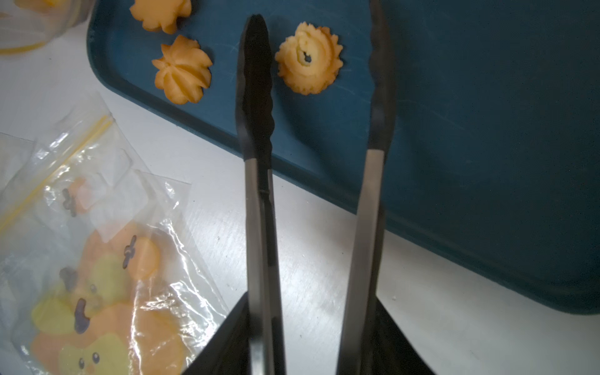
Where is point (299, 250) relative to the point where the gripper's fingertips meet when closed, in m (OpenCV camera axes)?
(-0.004, -0.007, 0.055)

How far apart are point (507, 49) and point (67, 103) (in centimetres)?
32.5

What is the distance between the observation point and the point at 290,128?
145 millimetres

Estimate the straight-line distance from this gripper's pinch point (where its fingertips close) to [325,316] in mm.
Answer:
66

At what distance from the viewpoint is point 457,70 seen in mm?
130

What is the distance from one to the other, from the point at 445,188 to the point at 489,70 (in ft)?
0.235

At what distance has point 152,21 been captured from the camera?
0.476ft

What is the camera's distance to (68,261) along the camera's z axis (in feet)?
0.585

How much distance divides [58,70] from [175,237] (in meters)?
0.165

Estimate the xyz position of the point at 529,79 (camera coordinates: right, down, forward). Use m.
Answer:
(0.134, -0.058, 0.125)

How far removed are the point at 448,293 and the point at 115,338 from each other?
0.802 ft

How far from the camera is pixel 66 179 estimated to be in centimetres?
17.7

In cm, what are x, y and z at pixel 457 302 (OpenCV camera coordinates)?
(10.0, 7.2, 13.7)

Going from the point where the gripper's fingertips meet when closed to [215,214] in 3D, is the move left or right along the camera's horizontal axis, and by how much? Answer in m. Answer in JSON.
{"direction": "left", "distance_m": 0.067}

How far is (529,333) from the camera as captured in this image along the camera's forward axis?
0.432 feet

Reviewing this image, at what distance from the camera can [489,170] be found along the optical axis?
0.422 ft

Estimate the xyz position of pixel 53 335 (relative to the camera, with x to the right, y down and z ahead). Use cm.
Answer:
(-20.6, 11.6, 17.3)

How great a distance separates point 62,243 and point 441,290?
0.299 m

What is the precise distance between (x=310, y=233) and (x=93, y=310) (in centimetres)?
18.3

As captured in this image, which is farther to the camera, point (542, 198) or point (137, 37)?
point (137, 37)

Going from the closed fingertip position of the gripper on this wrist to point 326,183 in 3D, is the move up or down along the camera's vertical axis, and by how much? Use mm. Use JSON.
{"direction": "up", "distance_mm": 51}

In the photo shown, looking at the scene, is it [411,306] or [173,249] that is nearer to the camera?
[411,306]

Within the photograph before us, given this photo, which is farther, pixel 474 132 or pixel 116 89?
pixel 116 89

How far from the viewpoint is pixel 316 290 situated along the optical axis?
14.9 centimetres

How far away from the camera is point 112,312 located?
0.163 meters
